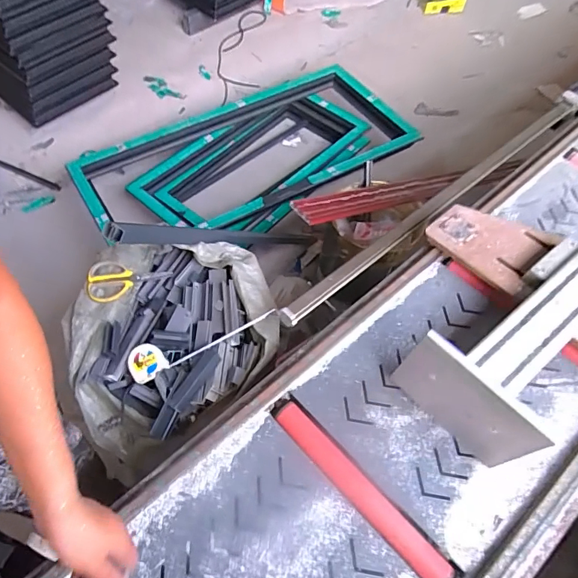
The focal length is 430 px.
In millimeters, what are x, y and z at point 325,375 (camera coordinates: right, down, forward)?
(53, 144, 717)

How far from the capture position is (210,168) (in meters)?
1.94

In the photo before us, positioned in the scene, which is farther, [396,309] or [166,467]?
[396,309]

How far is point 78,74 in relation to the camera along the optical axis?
205.9 cm

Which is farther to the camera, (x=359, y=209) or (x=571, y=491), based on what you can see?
(x=359, y=209)

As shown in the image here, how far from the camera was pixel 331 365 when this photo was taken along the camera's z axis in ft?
2.39

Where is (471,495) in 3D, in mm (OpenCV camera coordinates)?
(254, 298, 645)

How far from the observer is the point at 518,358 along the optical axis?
2.210ft

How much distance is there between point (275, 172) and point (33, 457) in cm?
189.0

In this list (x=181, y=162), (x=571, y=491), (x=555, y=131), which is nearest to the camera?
(x=571, y=491)

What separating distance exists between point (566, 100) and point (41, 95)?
198.6 cm

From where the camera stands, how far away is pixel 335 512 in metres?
0.60

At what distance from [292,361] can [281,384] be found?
4.5 cm

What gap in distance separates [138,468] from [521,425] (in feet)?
1.96

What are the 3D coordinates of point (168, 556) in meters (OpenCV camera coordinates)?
(-0.164, 0.362, 0.538)

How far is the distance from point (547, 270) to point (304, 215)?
0.56 meters

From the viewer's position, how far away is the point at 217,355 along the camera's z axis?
2.467ft

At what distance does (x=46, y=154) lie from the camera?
6.298 ft

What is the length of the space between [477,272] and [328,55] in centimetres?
223.9

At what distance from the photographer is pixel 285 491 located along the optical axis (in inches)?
24.09

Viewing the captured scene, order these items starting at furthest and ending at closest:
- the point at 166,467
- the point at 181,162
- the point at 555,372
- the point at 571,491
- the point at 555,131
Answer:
the point at 181,162
the point at 555,131
the point at 555,372
the point at 571,491
the point at 166,467

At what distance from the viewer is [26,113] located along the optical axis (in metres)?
1.89
